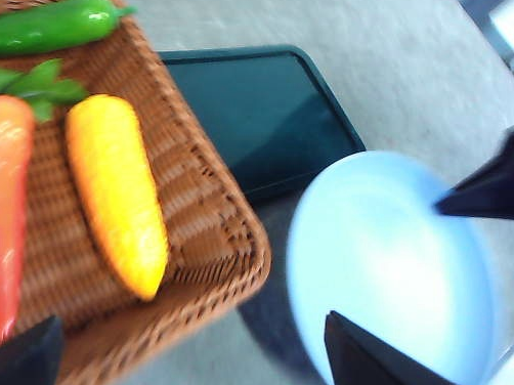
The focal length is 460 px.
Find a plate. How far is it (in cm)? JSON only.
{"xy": [391, 266], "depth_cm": 38.3}
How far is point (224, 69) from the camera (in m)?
0.476
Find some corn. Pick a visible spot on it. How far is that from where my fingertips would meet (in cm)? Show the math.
Where the fingertips would meet: pixel (198, 326), depth ≈ 12.3 cm
Corn: pixel (116, 205), depth ≈ 28.4 cm
Ahead = object depth - fingertip depth = 28.4 - 12.3 = 16.1 cm
Right of the fingertips ≈ -4.9 cm
Down from the fingertips ≈ -3.5 cm
Distance = sqrt(ahead^2 + right^2 + down^2) = sqrt(16.1^2 + (-4.9)^2 + (-3.5)^2) = 17.2 cm
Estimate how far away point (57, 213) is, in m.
0.310
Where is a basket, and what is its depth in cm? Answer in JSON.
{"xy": [212, 224], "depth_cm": 32.2}
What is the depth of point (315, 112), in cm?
51.3
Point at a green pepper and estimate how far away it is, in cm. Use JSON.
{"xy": [13, 28], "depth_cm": 32.3}
